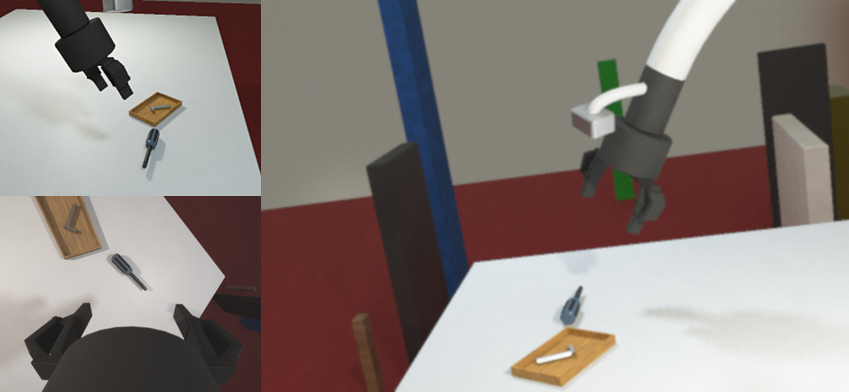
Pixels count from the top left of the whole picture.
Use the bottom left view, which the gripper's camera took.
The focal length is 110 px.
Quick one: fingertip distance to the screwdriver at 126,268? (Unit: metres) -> Around 0.127 m, I'd say.
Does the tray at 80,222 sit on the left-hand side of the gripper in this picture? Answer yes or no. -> Yes
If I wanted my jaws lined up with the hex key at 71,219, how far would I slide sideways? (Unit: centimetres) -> Looks like 11.4 cm to the left.
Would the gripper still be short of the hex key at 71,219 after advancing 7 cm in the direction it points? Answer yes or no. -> Yes
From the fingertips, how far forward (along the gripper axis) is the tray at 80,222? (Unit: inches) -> The tray at 80,222: 5.8 in.
